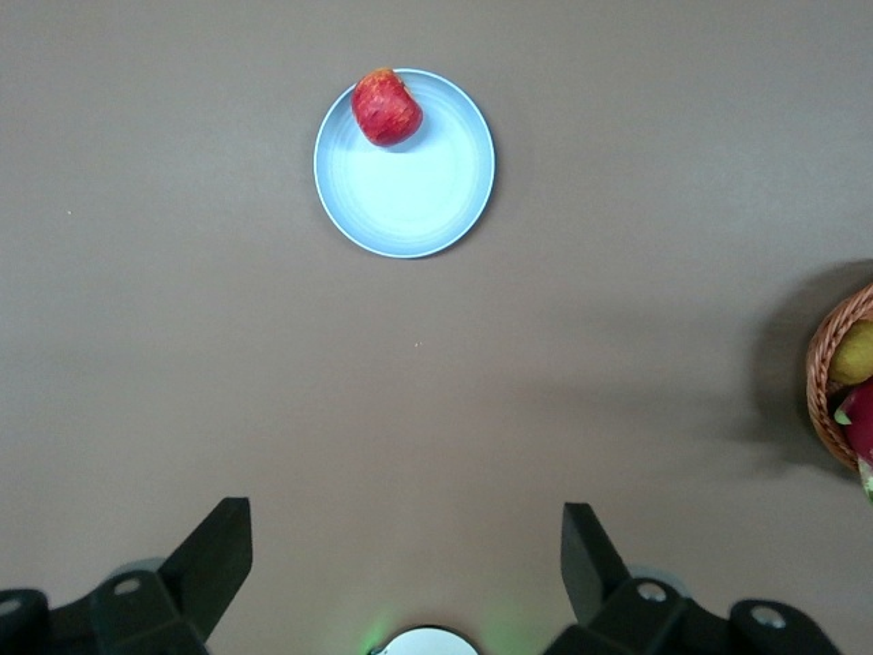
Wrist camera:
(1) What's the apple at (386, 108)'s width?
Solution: approx. 2.3 inches
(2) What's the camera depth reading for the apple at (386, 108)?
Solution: approx. 20.4 inches
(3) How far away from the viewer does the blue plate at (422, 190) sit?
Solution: approx. 23.4 inches
